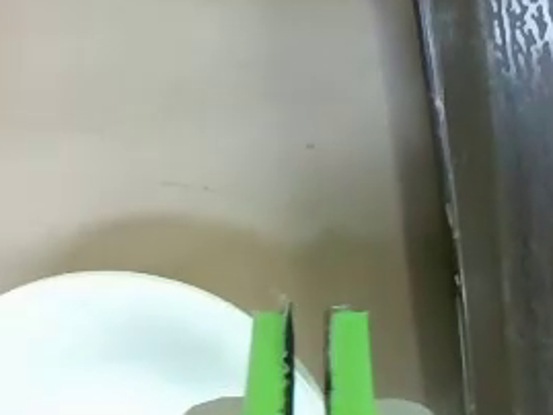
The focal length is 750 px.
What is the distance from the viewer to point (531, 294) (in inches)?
7.62

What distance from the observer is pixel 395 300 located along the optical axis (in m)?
0.199

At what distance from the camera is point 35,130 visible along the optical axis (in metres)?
0.194

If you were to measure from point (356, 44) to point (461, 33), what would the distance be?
0.086 feet

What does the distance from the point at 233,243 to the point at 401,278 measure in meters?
0.046

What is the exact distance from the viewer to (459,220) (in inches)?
7.46

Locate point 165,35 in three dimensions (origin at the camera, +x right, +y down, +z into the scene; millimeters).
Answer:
(-28, -43, 185)

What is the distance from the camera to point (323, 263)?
0.198 m

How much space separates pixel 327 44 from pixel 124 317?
8.4cm

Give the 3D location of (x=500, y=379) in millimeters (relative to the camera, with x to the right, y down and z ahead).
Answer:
(63, 49, 201)

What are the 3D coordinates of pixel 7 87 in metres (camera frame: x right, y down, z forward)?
(-0.073, -0.032, 0.191)

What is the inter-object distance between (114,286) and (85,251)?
3.4 centimetres

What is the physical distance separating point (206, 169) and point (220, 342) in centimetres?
4.5

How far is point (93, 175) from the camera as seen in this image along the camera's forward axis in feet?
0.644

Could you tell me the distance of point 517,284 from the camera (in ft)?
0.633

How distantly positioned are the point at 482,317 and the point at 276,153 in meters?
0.071

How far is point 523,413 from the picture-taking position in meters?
0.204

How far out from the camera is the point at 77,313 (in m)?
0.179
